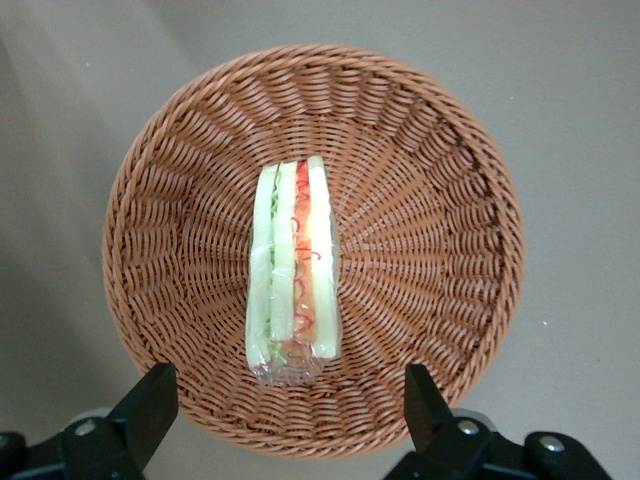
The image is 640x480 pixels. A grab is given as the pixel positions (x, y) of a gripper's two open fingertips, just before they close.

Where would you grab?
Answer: [[238, 290], [346, 283]]

